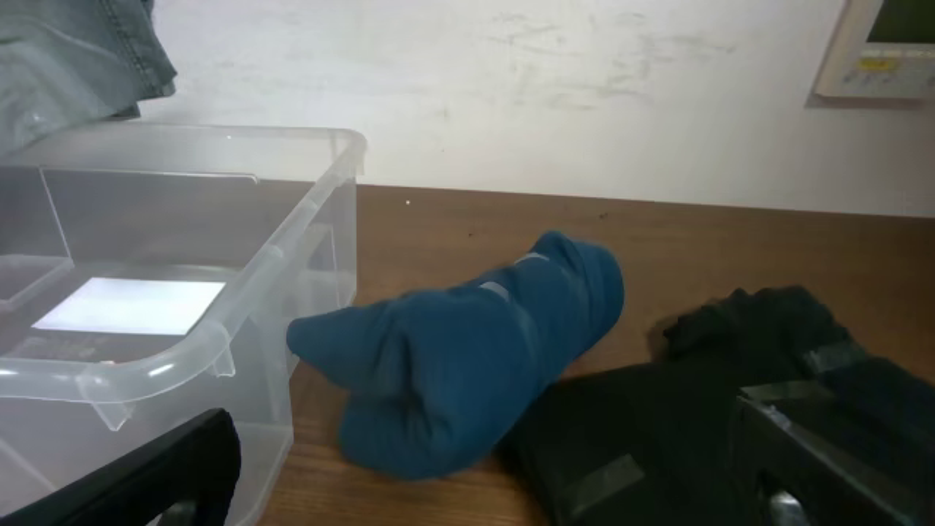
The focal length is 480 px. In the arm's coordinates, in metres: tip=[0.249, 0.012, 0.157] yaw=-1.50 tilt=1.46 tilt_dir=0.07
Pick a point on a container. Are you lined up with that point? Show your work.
Container: at (180, 225)
Where the gripper would land if lowered vertically: below the picture
Error right in the picture ≈ -0.257 m
Error up in the picture ≈ 0.317 m
Picture right, in the arm's axes = (cos(yaw), sin(yaw)) = (cos(-1.50), sin(-1.50)) = (0.071, -0.997)
Picture up, in the arm's axes = (-sin(yaw), cos(yaw)) = (0.997, 0.071)
Move = error right × picture right + error up × picture up = -0.257 × (0.071, -0.997) + 0.317 × (0.997, 0.071) = (0.298, 0.279) m
New position = tip + move = (0.249, 0.012) + (0.298, 0.279) = (0.547, 0.291) m
Length of the move = √(0.298² + 0.279²) = 0.408 m
Lined up (within 0.02 m)? 0.408 ≥ 0.02, so no
